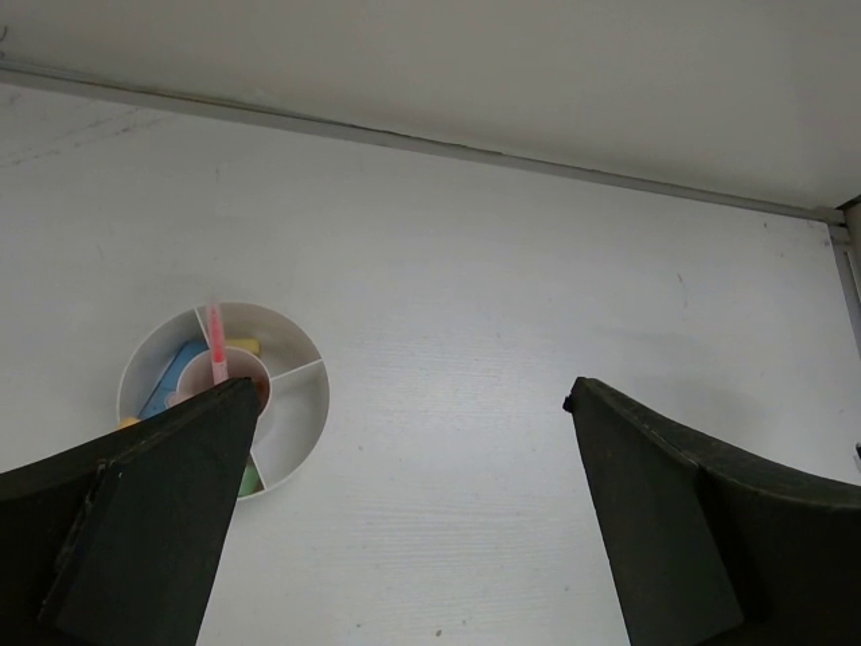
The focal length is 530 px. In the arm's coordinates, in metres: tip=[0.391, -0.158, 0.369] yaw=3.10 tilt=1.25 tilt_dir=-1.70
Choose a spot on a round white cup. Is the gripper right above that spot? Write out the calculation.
Round white cup: at (195, 377)
Going straight down, the gripper lands at: (327, 481)
Error right in the picture ≈ -0.102 m
Error up in the picture ≈ 0.059 m
Picture right, in the arm's axes = (cos(yaw), sin(yaw)) = (cos(3.10), sin(3.10)) = (-0.999, 0.042)
Picture up, in the arm's axes = (-sin(yaw), cos(yaw)) = (-0.042, -0.999)
Move = error right * picture right + error up * picture up = -0.102 * (-0.999, 0.042) + 0.059 * (-0.042, -0.999) = (0.099, -0.063) m
Goal = tip + move = (0.391, -0.158) + (0.099, -0.063) = (0.490, -0.221) m
Length of the move = sqrt(0.099^2 + (-0.063)^2) = 0.117 m
Lined up (within 0.02 m)? 0.117 >= 0.02, so no
